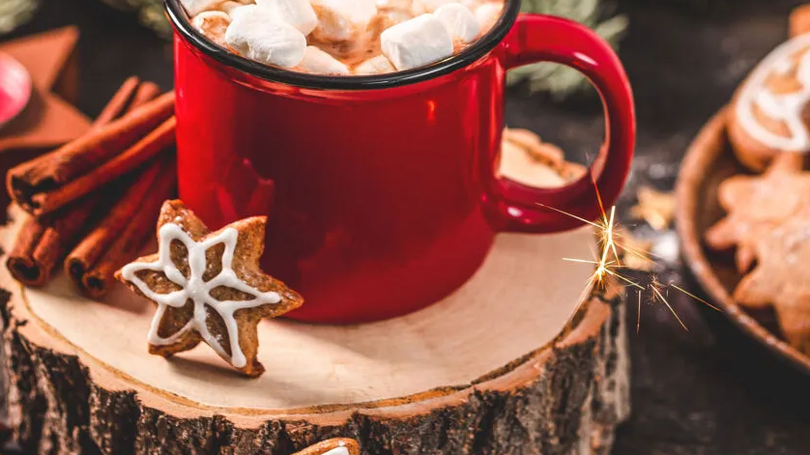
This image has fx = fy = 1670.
Prompt: Checking: how far is the cinnamon stick near (75, 218) from my camera right now? Use cm.
Response: about 43.5 cm

Prompt: Quick one: depth of the gingerbread cookie near (208, 287)? Use cm.
Response: about 38.9 cm

Prompt: How far is the red enamel mug from me, looking through this camera? Use cm.
Response: about 38.4 cm

Prompt: distance camera the marshmallow near (265, 38)
Use cm.
Response: about 36.9 cm

Prompt: How far is the gingerbread cookie near (208, 287) to the red enamel mug near (385, 159)? Use cm.
Response: about 5.1 cm

